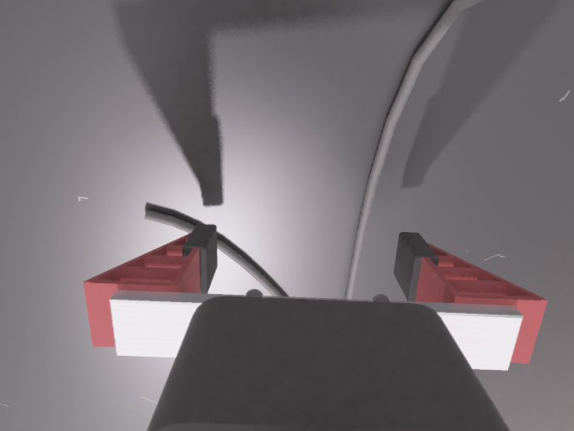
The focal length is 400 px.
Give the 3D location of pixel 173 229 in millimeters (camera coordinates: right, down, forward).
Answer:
(-50, 6, 176)

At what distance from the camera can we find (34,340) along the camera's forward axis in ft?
0.72

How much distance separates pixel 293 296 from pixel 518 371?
0.627 ft

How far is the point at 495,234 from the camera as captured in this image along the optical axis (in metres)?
0.19

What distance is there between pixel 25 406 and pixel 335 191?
25.7 centimetres

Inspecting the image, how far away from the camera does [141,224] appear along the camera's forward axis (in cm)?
17.3

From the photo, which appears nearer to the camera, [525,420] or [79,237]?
[79,237]

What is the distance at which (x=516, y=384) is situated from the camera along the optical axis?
11.82 inches

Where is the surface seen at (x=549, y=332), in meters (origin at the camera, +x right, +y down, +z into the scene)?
(0.168, 0.075, 0.256)

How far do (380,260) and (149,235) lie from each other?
111 mm

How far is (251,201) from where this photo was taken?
0.555ft

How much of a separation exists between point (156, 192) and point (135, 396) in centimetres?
17.5

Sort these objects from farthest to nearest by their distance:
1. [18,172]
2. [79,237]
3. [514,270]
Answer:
[514,270]
[79,237]
[18,172]

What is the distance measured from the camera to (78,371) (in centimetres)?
24.3

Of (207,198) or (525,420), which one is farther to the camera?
(525,420)

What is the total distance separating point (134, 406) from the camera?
0.909 feet

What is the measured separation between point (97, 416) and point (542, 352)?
0.31 m

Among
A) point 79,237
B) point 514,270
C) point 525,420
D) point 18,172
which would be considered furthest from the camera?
point 525,420

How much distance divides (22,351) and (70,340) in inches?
1.17

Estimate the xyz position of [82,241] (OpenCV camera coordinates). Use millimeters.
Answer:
(-90, 11, 176)

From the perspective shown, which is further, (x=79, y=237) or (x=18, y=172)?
(x=79, y=237)

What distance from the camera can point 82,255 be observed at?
0.18m

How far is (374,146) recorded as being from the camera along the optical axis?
0.16 meters
